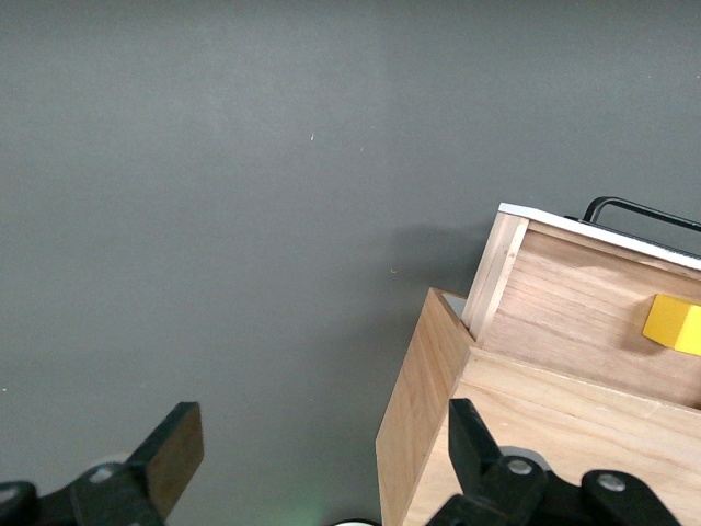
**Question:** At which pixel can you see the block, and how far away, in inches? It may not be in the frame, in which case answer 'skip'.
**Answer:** (674, 323), 17 inches

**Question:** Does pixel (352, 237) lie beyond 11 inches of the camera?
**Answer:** yes

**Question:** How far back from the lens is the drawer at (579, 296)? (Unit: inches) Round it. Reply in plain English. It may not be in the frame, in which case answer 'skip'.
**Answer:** Roughly 18 inches.

